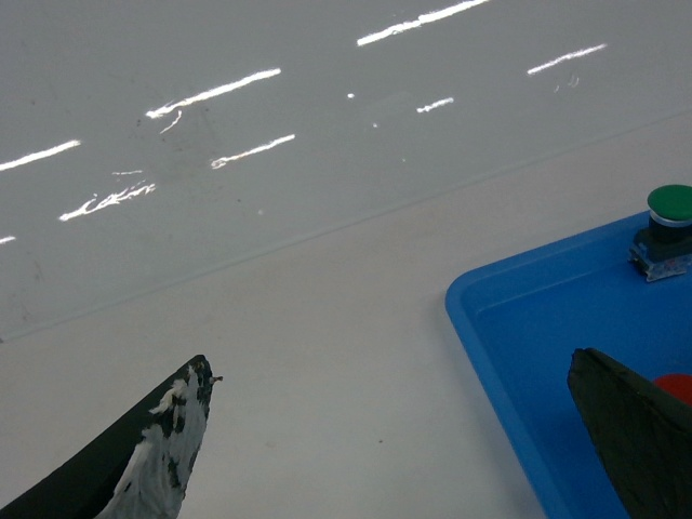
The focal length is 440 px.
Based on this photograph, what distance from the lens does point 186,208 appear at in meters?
0.514

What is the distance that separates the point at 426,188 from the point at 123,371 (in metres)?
0.395

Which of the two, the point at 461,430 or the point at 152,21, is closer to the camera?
the point at 461,430

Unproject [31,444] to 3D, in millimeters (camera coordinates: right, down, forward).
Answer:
(-312, 166, 416)

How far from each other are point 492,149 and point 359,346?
0.973 feet

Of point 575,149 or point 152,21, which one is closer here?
point 152,21

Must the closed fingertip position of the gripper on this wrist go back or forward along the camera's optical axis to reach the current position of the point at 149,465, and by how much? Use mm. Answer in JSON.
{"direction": "back", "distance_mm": 27}

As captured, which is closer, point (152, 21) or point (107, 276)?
point (152, 21)

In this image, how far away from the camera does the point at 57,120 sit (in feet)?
1.523

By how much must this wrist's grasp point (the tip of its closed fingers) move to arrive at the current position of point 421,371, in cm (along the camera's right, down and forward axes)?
(4.4, 6.0, 26.2)

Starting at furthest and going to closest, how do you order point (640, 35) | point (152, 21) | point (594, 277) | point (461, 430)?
1. point (640, 35)
2. point (152, 21)
3. point (594, 277)
4. point (461, 430)

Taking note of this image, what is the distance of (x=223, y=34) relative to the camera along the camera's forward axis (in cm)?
44.9

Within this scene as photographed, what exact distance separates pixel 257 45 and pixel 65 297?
0.380 metres

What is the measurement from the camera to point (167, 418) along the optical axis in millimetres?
77

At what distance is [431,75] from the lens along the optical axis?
19.16 inches

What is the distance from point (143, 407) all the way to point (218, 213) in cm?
46.9

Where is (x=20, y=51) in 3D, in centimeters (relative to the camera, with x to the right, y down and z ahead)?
(-34.0, -22.3, 43.7)

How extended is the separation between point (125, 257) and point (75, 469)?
1.708 ft

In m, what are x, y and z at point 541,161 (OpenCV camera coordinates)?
(0.221, -0.133, 0.523)

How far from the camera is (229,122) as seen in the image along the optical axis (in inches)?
19.06

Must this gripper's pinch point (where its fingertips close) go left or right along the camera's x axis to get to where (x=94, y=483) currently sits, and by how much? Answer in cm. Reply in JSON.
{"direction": "left", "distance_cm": 4.7}

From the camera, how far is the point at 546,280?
0.383m

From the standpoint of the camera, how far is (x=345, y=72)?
18.76 inches

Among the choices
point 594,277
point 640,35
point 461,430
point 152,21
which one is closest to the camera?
point 461,430

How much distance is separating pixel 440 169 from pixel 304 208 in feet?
0.559

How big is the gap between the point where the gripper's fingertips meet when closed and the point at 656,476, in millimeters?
52

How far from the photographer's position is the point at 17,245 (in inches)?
19.92
